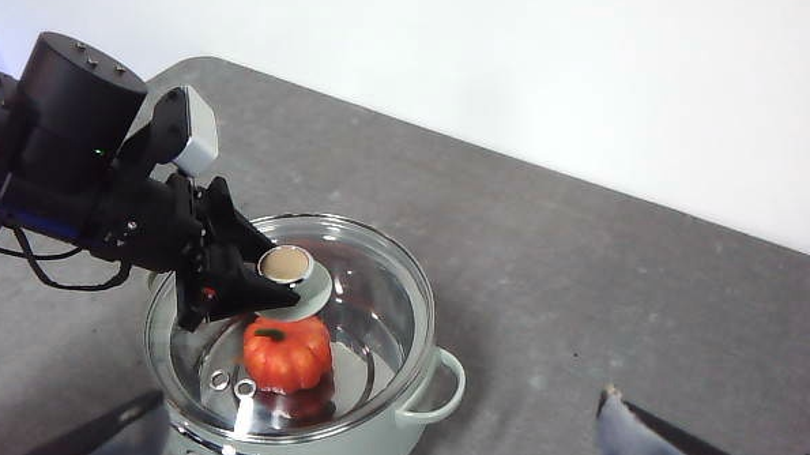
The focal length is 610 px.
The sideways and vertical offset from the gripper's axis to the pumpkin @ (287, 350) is 8 cm to the left and 17 cm down.
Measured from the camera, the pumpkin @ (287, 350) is 53 cm away.
